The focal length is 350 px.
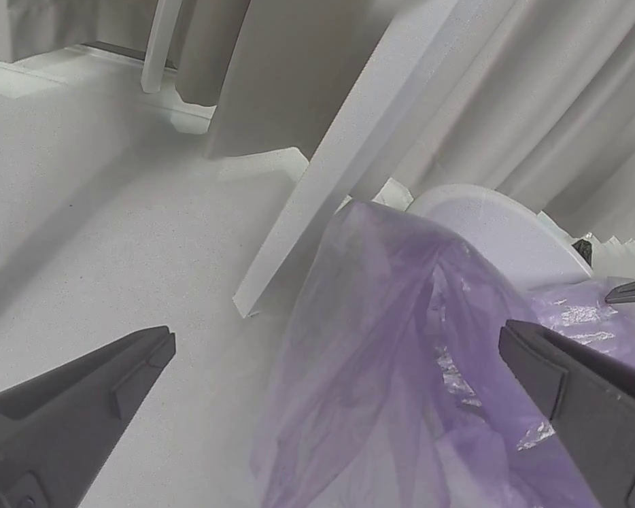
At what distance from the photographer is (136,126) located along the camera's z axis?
1.439ft

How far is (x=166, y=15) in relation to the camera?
37.3 centimetres

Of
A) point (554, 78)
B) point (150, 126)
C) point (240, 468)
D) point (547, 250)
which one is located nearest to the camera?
point (547, 250)

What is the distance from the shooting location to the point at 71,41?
1.295 ft

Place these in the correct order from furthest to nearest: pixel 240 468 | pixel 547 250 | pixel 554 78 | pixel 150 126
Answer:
pixel 150 126, pixel 554 78, pixel 240 468, pixel 547 250

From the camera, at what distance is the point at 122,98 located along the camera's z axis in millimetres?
451

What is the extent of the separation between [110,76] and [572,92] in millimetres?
686

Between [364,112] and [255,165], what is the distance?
34.9 centimetres

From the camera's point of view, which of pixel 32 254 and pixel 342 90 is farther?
pixel 342 90

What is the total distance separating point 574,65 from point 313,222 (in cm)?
39.9

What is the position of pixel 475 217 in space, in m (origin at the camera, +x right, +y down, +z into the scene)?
(0.117, -0.023, 0.248)

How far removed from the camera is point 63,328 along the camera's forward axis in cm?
28.7

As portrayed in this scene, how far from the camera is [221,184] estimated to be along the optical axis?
45.5 cm

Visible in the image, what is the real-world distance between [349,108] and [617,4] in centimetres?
39.8

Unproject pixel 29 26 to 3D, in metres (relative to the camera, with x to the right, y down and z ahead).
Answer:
(-0.393, -0.272, 0.321)

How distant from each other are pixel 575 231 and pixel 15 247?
1.08 metres

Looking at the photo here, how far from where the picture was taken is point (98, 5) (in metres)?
0.38

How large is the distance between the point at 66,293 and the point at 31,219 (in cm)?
9.4

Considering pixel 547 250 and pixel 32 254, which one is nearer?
pixel 547 250

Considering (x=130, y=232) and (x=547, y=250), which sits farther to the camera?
(x=130, y=232)

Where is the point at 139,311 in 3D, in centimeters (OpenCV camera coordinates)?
(-17.1, 6.1, 33.0)

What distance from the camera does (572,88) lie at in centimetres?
36.3

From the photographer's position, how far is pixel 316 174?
0.22 metres
